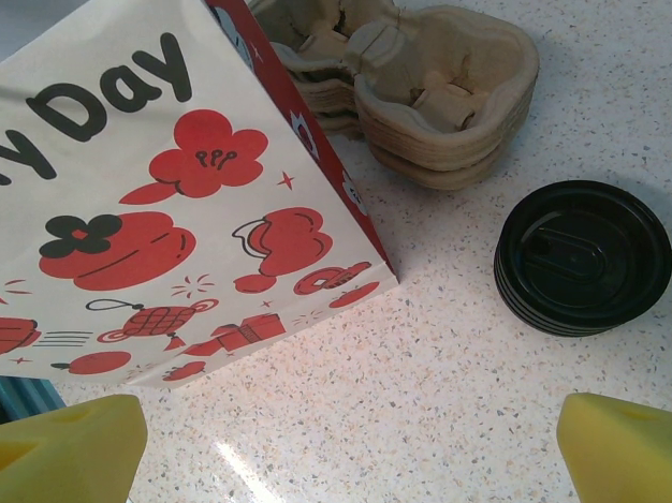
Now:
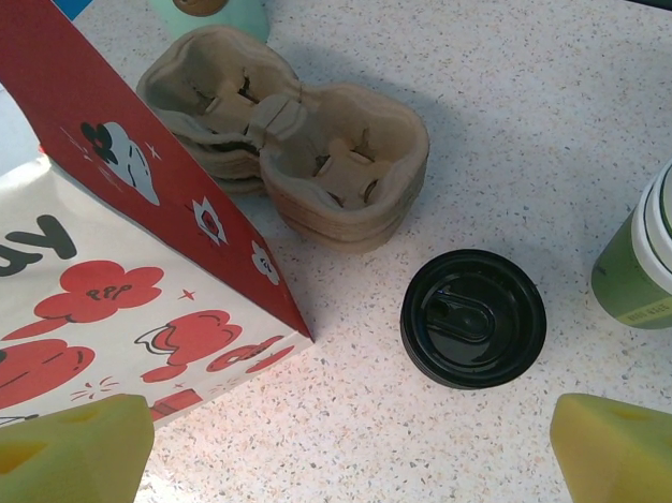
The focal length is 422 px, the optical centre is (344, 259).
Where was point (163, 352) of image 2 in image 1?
[257, 254]
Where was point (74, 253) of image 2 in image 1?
[189, 95]
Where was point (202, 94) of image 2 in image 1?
[297, 31]
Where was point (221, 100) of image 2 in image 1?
[315, 38]
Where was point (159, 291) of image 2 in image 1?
[261, 168]
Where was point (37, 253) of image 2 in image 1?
[157, 87]
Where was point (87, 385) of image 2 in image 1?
[186, 280]
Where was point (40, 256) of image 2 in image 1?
[159, 92]
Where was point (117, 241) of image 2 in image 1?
[230, 87]
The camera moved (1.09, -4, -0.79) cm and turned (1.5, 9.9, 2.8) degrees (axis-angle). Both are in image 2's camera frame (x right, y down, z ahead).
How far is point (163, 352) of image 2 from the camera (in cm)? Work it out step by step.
Same point in image 1: (257, 254)
Lens distortion: small
Corrected for the turn = (257, 254) rotated by (-1.5, -9.9, -2.8) degrees = (177, 271)
Disparity in y = 271 - 352 = -81 px
Pixels from centre = 271 - 259 = 12 px
Depth = (focal length * move down - pixels from centre * move ahead) / disparity = (422 * (-4) - 12 * (-0.79)) / (-81) = (-1688 - (-9.48)) / (-81) = -1678.52 / (-81) = 20.7 cm
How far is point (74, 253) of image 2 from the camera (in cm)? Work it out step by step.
Same point in image 1: (189, 95)
Lens distortion: small
Corrected for the turn = (189, 95) rotated by (-1.5, -9.9, -2.8) degrees = (93, 104)
Disparity in y = 104 - 253 = -149 px
Pixels from centre = 104 - 259 = -155 px
Depth = (focal length * move down - pixels from centre * move ahead) / disparity = (422 * (-4) - (-155) * (-0.79)) / (-149) = (-1688 - 122.45) / (-149) = -1810.45 / (-149) = 12.2 cm
